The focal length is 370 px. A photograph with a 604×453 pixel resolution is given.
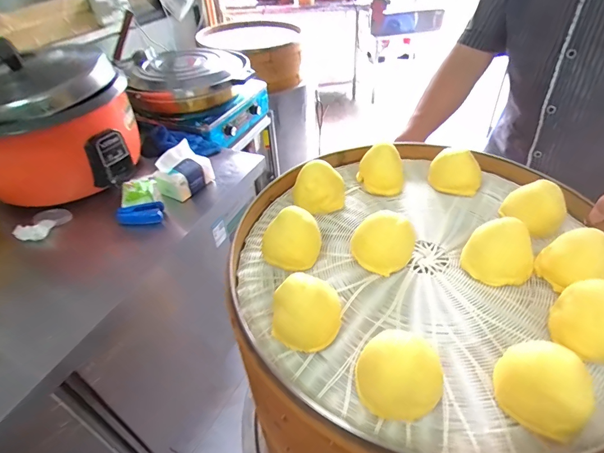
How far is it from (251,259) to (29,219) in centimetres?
71.4

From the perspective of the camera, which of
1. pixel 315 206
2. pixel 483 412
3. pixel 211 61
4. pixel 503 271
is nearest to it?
pixel 483 412

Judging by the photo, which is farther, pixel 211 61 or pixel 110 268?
pixel 211 61

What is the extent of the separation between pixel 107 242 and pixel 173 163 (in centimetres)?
26.2

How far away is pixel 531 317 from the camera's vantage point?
1.295 feet

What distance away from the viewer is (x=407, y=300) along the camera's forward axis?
423 mm

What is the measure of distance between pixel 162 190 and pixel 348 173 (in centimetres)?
57.6

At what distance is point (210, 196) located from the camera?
3.346ft

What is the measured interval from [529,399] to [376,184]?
0.353 metres

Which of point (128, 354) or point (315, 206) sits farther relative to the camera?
point (128, 354)

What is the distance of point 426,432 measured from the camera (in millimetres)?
315

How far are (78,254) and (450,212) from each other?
2.872 feet

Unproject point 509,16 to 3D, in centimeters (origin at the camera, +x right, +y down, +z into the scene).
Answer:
(41.0, -41.3, 71.6)

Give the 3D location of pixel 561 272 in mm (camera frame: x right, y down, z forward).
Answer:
(296, 53, 408)

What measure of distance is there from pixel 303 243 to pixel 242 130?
40.57 inches

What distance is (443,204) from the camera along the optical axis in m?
0.555

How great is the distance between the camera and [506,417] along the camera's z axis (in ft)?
1.052

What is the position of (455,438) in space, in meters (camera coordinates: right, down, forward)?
(0.134, 0.185, 0.311)

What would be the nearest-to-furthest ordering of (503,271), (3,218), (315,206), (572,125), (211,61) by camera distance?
(503,271), (315,206), (572,125), (3,218), (211,61)

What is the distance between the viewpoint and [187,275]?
36.86 inches

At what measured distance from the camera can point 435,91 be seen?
0.755 meters

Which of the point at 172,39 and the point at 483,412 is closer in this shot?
the point at 483,412

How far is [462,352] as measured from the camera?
0.370 metres
